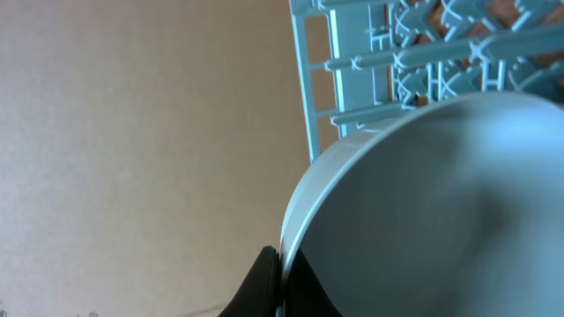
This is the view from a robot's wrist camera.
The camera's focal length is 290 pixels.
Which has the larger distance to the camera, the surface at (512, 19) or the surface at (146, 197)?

Probably the surface at (146, 197).

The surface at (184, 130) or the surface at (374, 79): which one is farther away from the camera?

the surface at (184, 130)

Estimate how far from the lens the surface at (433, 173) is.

12.1 centimetres or so.

